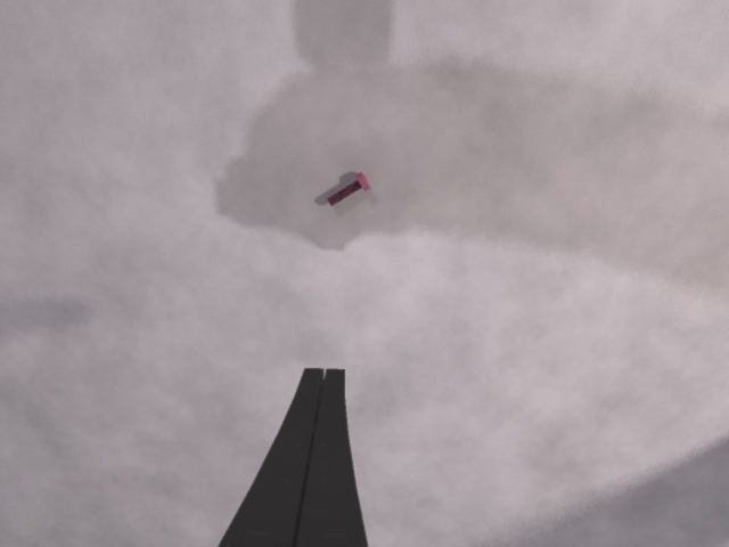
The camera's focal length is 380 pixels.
farther one between pixel (645, 29) and pixel (630, 222): pixel (630, 222)
direct distance pixel (630, 222)–the bolt near (350, 189) (centimetres): 18.0
closer: pixel (63, 462) or the bolt near (350, 189): bolt near (350, 189)
distance from camera to pixel (665, 34) (centimetres): 20.5
pixel (515, 489) observed depth (centimetres): 32.4
depth to pixel (170, 81) (centimetres): 22.0
pixel (695, 229) observed depth (centimetres): 24.2
